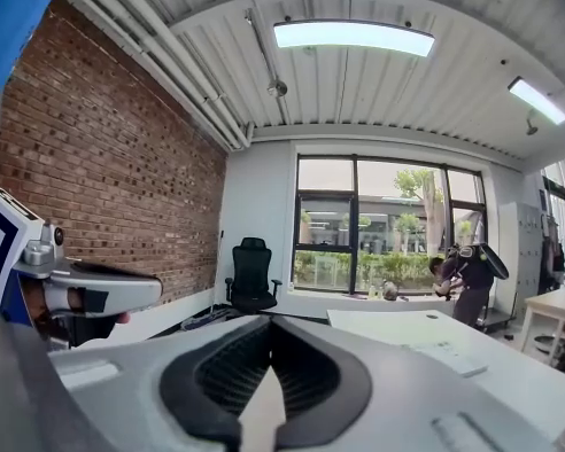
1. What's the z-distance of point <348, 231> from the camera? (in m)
about 2.571 m
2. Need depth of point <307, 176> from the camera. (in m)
about 2.780 m
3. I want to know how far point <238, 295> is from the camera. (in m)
about 1.854 m
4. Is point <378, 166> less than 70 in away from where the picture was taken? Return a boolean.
false
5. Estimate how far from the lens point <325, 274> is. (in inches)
about 101.4 in
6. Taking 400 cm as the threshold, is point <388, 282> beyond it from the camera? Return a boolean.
false
